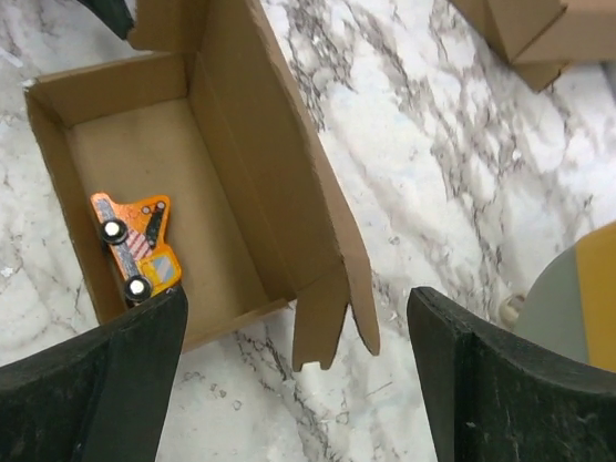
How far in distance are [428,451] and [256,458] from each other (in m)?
0.121

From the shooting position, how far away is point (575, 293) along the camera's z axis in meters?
0.255

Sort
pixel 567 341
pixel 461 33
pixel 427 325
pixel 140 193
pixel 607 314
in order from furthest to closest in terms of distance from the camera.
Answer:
pixel 461 33
pixel 140 193
pixel 567 341
pixel 607 314
pixel 427 325

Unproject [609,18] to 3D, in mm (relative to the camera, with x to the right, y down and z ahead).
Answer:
(237, -167, 337)

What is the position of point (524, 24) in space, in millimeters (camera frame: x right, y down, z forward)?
(176, -168, 352)

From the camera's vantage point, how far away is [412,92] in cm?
38.3

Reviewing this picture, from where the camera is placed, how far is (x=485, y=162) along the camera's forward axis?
0.380 m

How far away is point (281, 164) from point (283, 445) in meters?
0.185

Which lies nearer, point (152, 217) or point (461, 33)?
point (152, 217)

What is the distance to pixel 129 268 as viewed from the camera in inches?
10.64

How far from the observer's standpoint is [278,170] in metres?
0.223

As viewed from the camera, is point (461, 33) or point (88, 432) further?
point (461, 33)

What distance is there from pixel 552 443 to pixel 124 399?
0.283ft

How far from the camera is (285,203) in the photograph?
229 mm

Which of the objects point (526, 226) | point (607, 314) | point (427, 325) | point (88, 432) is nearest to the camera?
point (88, 432)

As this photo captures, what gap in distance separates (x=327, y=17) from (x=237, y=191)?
196 millimetres

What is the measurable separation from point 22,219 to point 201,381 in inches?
6.16

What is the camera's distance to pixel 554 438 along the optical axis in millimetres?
60

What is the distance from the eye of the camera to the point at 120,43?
0.334 meters

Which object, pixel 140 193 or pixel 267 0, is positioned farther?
pixel 267 0

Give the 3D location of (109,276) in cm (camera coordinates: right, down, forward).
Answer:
(-12.5, 2.8, 27.4)

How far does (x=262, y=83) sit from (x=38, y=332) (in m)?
0.205

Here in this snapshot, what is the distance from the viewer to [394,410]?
0.303 meters
